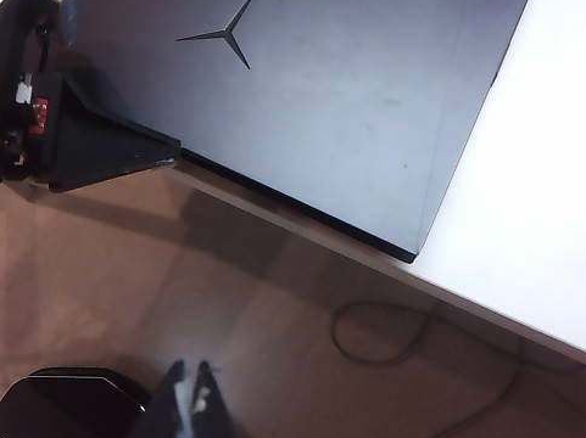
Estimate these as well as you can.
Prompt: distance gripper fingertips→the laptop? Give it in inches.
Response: 13.2 inches

